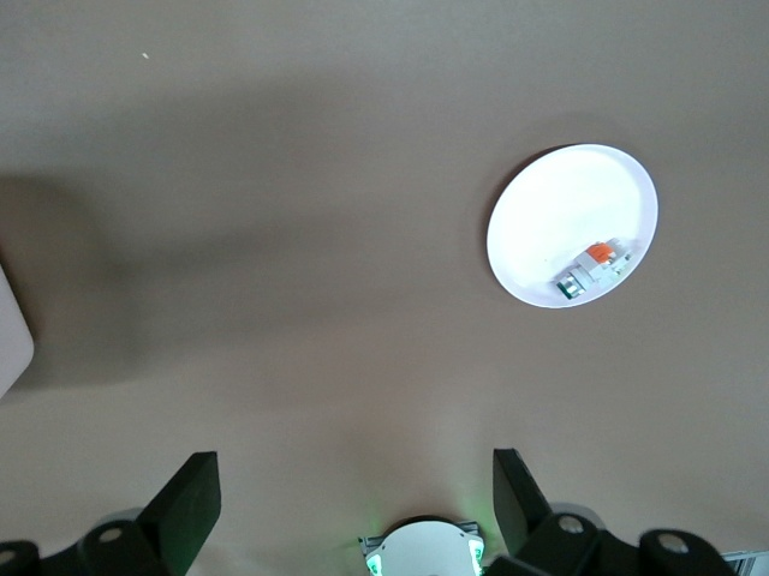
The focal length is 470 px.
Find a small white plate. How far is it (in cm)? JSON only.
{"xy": [583, 195], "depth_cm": 49.2}
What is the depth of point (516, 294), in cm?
52.8
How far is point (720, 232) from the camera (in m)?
0.53
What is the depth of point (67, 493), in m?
0.64
